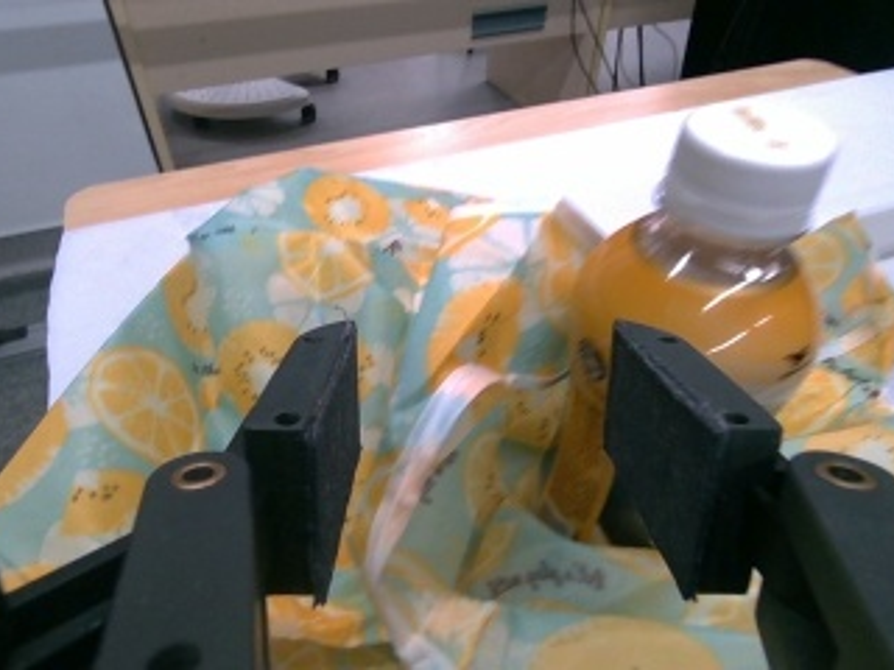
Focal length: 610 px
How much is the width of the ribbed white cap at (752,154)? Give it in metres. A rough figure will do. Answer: About 0.03 m.
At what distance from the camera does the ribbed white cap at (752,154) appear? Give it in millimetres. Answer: About 116 mm.
